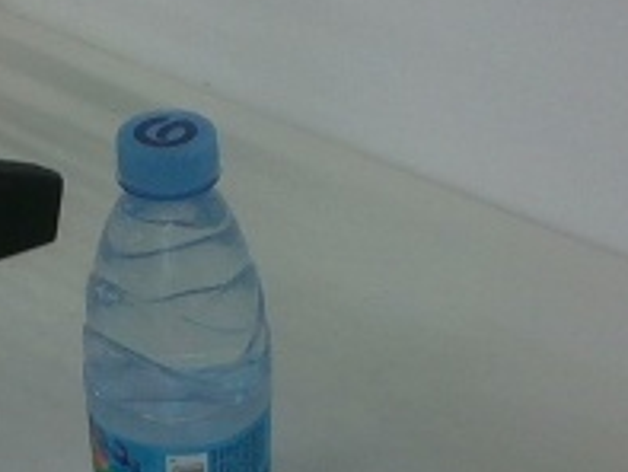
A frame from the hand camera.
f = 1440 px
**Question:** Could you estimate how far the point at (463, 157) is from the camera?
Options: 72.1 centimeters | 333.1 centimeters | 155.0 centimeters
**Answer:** 72.1 centimeters

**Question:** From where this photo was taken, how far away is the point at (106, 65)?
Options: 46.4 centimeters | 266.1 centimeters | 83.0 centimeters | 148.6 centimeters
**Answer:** 83.0 centimeters

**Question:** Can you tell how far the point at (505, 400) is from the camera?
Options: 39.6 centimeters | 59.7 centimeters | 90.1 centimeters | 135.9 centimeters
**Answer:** 59.7 centimeters

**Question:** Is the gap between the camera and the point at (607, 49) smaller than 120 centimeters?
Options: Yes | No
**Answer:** Yes

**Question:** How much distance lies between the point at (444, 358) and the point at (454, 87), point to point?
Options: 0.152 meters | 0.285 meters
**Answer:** 0.152 meters

